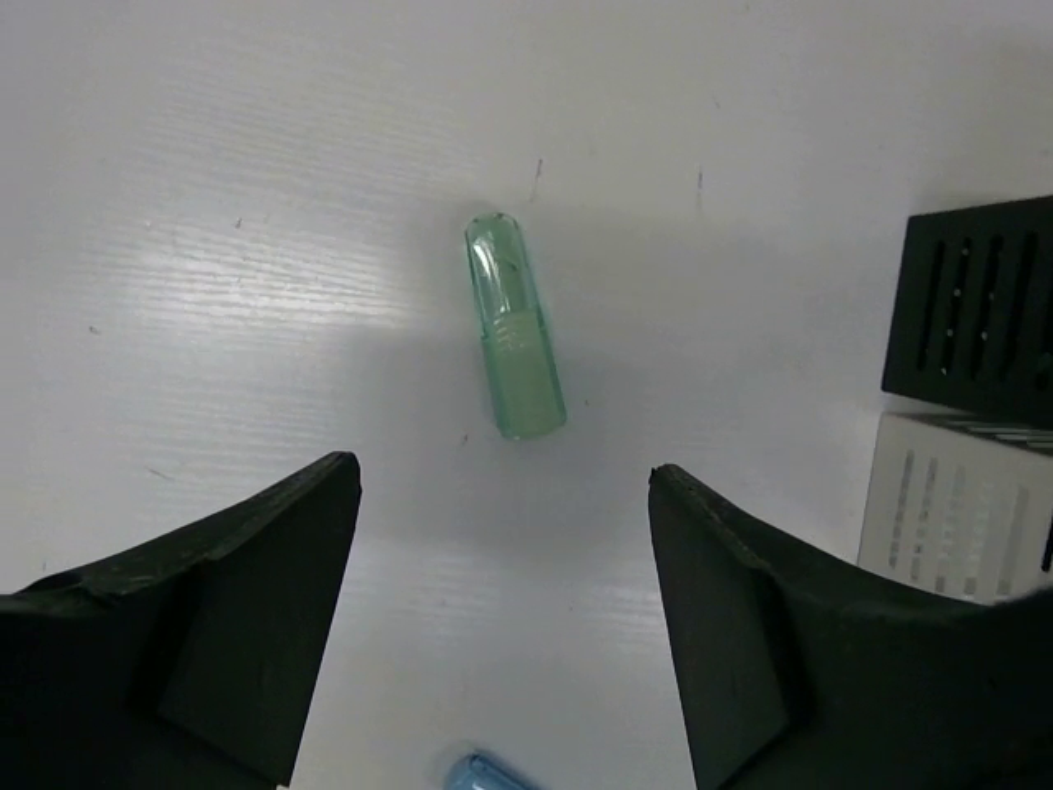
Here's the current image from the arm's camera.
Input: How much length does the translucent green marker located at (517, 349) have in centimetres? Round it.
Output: 8 cm, roughly.
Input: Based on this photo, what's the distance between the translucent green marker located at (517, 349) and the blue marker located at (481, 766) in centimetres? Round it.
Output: approx 18 cm
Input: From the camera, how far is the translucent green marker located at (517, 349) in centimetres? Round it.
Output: Its depth is about 24 cm.
